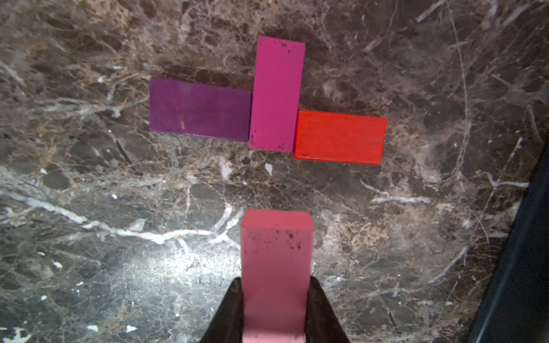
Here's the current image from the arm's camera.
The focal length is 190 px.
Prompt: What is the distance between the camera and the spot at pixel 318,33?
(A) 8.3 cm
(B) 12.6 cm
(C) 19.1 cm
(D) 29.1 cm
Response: B

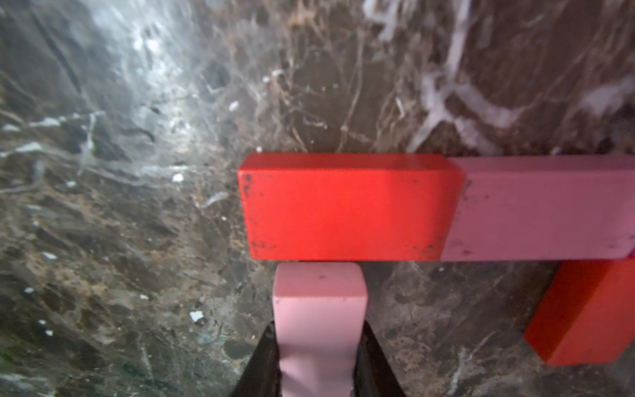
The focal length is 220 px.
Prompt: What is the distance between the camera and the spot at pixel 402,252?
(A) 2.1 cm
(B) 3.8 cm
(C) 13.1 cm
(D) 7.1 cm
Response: D

